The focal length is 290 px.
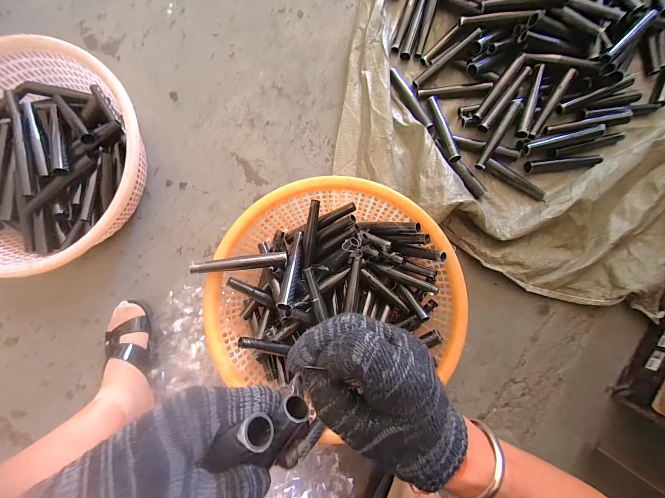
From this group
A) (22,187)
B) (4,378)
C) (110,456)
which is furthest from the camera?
(4,378)

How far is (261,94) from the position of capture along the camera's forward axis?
614 millimetres

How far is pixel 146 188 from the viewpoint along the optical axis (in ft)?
1.957

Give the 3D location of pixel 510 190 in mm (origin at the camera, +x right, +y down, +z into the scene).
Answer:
(359, -118, 581)

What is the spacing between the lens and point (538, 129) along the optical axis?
548 mm

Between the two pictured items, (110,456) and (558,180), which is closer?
(110,456)

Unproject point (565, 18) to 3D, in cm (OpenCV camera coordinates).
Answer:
(44.7, -44.2, 55.1)

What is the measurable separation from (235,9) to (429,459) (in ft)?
2.736

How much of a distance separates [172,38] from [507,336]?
93.0cm

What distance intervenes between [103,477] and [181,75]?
0.711m

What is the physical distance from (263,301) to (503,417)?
1.673 feet

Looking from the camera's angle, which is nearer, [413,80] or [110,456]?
[110,456]

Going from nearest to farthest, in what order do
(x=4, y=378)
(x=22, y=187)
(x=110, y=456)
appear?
(x=110, y=456) < (x=22, y=187) < (x=4, y=378)

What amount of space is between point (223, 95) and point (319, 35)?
243 millimetres

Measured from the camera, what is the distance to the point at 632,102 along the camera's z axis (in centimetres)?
55.7

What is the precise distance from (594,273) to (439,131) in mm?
406

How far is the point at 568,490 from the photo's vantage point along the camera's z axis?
8.51 inches

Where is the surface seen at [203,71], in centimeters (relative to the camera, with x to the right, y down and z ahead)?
(-27.8, -38.3, 62.0)

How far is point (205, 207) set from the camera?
597 mm

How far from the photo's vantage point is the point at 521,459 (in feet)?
0.716

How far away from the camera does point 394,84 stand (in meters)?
0.589

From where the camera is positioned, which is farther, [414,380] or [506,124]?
[506,124]

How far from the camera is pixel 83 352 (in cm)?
58.4
